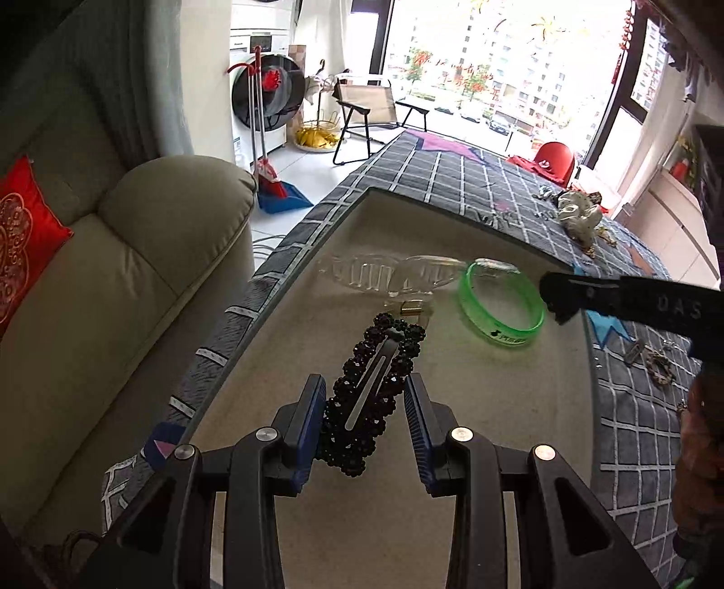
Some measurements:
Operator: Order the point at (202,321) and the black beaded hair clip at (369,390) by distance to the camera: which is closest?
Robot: I'd say the black beaded hair clip at (369,390).
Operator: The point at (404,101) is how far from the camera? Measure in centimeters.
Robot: 139.9 cm.
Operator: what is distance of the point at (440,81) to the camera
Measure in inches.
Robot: The camera is 57.1 in from the point at (440,81).
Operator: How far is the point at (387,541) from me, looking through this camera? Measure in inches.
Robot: 4.0 in or so.
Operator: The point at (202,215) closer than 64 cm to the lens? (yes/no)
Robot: yes
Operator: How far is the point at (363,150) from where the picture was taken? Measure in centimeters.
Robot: I'd say 164.8 cm.
